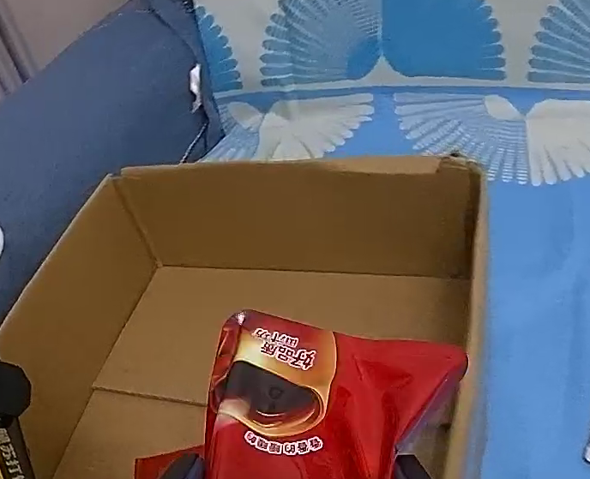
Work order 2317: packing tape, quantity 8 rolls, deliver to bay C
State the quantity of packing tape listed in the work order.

8 rolls

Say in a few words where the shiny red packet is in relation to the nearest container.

inside the box

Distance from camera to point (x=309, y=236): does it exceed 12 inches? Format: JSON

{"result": true}

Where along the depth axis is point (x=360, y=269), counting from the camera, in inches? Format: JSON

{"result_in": 19.0}

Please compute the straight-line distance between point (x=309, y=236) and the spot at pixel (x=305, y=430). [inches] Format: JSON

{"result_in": 13.5}

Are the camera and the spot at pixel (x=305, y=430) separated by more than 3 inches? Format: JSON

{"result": true}

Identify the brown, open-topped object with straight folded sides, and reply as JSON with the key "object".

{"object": "cardboard box"}

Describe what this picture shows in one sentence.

A shiny red packet with a picture of a dark drink is in an open cardboard box, with a blue and white patterned cloth and a dark blue cushion-like surface behind it.

